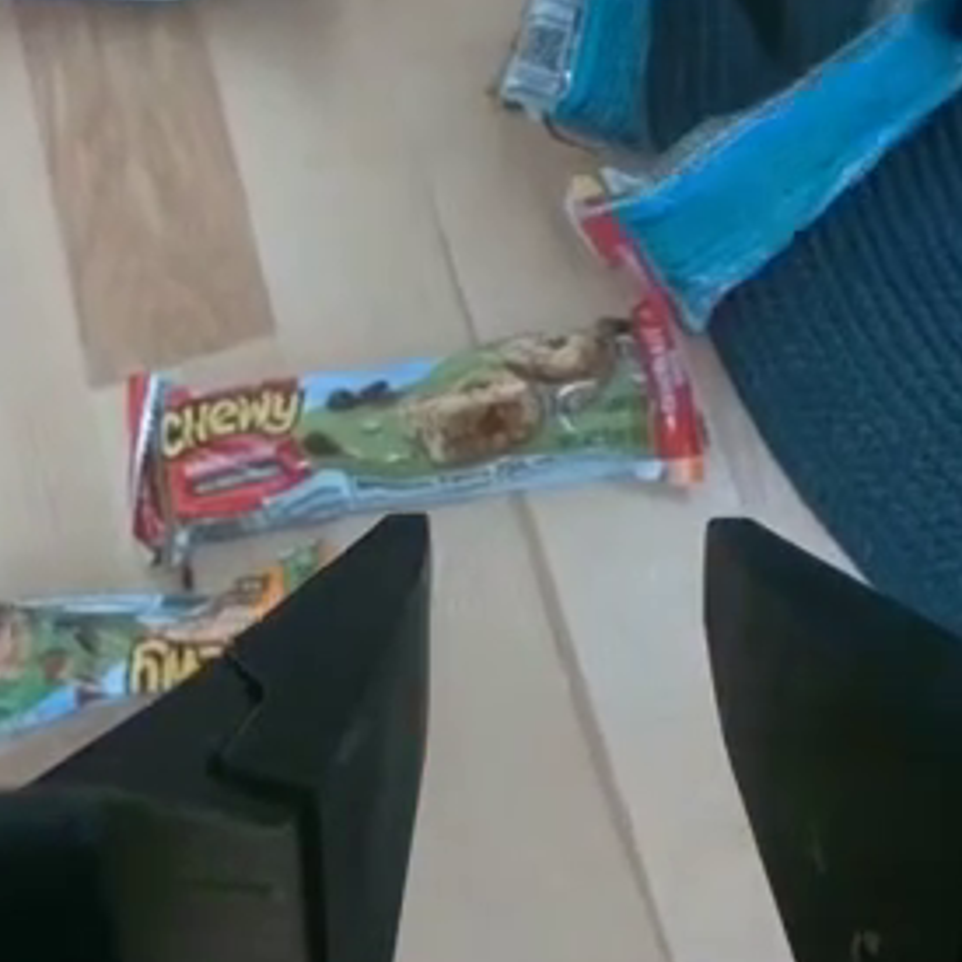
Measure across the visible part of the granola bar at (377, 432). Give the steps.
Actual size ~ 11.9 cm
Opposite edges: (133, 467), (687, 388)
Apparent size = sqrt((687 - 133)**2 + (467 - 388)**2) = 560 px
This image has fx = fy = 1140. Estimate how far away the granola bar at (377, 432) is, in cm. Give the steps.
Distance from the camera = focal length * actual size / apparent size = 1140 * 11.9 / 560 = 24.2 cm
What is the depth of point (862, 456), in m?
0.246
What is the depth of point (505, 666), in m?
0.241
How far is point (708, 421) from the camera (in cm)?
25.1
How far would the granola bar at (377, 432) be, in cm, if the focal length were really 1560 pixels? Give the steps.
Distance from the camera = focal length * actual size / apparent size = 1560 * 11.9 / 560 = 33.1 cm
